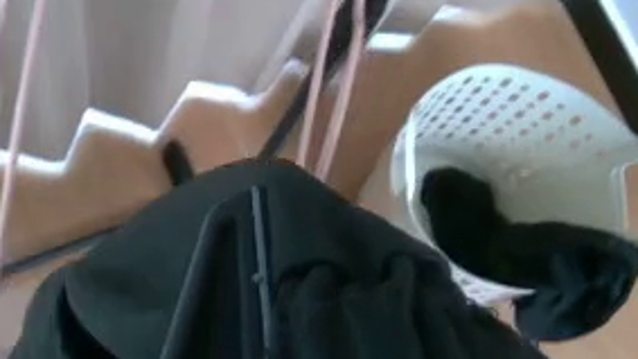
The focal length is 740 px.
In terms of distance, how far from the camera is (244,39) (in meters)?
1.228

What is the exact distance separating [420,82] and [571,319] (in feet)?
1.967

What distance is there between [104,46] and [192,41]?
0.130 meters

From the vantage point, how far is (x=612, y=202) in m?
1.279

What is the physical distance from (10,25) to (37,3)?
0.068 metres

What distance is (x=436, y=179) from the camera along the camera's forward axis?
1.495 m

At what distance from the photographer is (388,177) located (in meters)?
1.216

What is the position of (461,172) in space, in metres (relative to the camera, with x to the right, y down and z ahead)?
(0.272, -0.011, 1.512)

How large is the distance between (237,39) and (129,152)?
301 millimetres

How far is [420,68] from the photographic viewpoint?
1.603m

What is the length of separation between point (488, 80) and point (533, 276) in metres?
0.335

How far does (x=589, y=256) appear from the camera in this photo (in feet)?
3.899

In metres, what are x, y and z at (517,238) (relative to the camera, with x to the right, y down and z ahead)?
(0.336, 0.103, 1.327)

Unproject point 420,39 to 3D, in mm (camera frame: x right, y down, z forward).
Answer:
(204, -292, 1628)

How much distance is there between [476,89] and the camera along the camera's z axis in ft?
4.269

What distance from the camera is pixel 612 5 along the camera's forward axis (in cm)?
165.8

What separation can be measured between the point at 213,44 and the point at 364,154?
401 millimetres

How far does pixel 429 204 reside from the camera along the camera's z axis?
1.469 m
